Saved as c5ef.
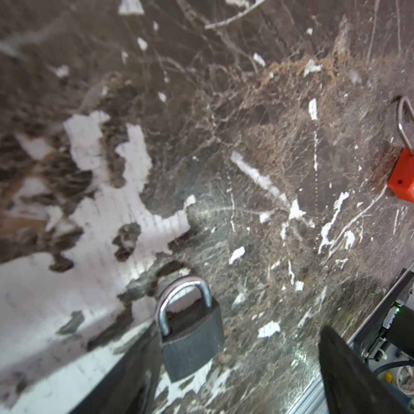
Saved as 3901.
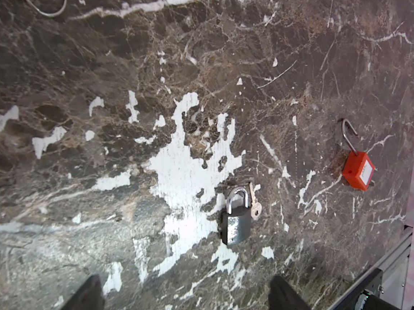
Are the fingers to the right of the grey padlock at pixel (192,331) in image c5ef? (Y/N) Y
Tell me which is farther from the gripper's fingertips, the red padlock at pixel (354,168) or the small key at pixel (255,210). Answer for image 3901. the red padlock
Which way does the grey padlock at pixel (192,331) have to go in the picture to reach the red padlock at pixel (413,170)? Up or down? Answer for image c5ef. up
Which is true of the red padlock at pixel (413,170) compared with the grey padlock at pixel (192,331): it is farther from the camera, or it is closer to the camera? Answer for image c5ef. farther
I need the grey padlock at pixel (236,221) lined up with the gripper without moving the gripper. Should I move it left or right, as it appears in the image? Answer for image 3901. left
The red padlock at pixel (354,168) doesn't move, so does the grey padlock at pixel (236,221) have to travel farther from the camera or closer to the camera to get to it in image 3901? farther
